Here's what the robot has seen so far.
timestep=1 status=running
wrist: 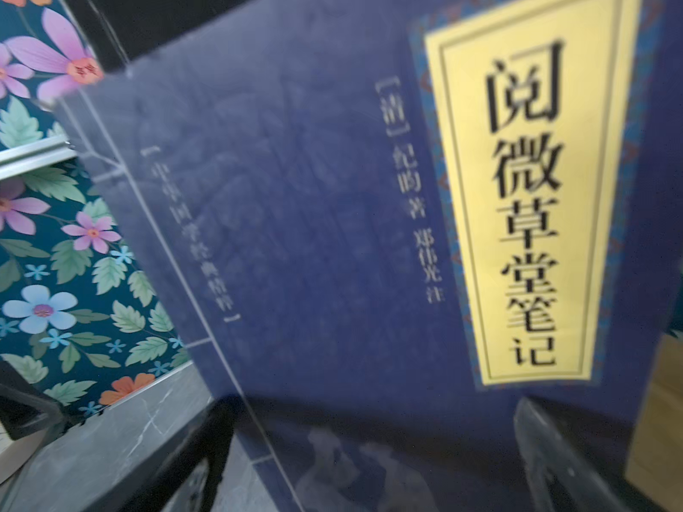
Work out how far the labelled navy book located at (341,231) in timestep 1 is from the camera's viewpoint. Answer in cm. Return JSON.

{"answer_cm": 6.9}

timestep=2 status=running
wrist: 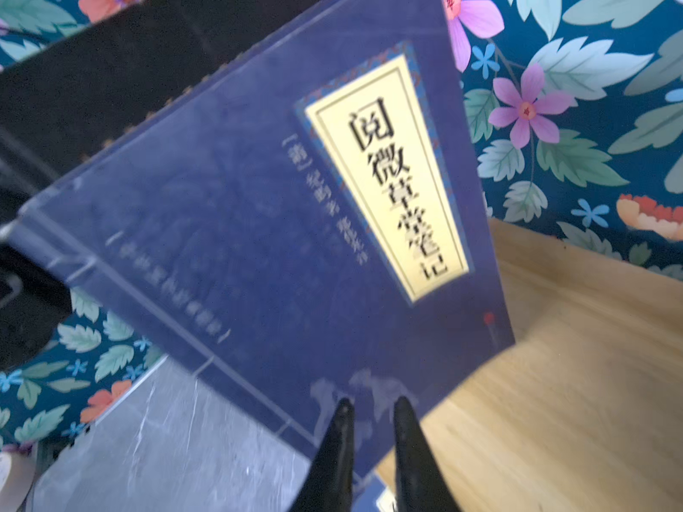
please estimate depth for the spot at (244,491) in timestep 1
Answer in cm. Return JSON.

{"answer_cm": 38.0}

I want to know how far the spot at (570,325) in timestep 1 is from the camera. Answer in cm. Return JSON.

{"answer_cm": 6.7}

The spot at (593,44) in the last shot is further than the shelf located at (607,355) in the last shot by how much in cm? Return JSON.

{"answer_cm": 2.9}

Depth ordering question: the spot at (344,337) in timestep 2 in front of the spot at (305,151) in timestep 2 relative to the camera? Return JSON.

{"answer": false}

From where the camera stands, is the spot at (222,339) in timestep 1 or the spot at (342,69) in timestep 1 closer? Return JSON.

{"answer": "spot at (342,69) in timestep 1"}

